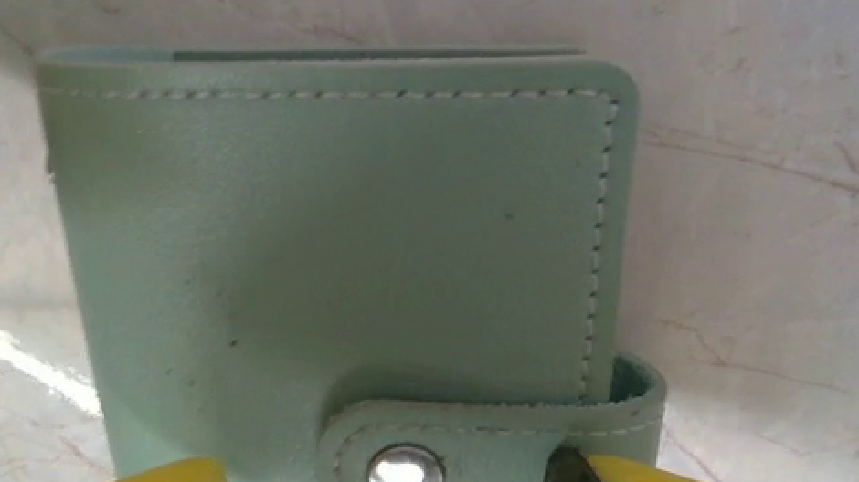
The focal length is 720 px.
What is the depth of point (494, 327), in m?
0.083
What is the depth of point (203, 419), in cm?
9.3
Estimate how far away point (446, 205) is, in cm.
7.9
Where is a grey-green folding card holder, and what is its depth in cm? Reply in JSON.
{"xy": [346, 256], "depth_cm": 8.3}
